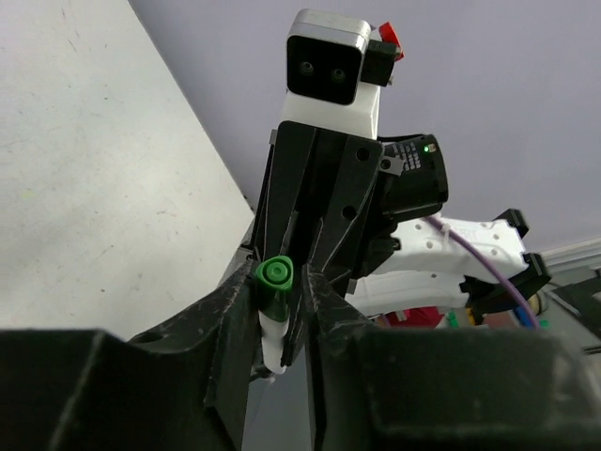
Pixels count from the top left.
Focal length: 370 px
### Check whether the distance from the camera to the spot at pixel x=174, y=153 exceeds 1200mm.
no

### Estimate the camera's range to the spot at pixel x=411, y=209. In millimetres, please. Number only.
293

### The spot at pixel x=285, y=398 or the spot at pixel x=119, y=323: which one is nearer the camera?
spot at pixel x=119, y=323

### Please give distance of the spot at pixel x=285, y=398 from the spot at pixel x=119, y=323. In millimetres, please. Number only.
370

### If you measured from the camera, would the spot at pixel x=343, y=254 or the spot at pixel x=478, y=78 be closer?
spot at pixel x=343, y=254

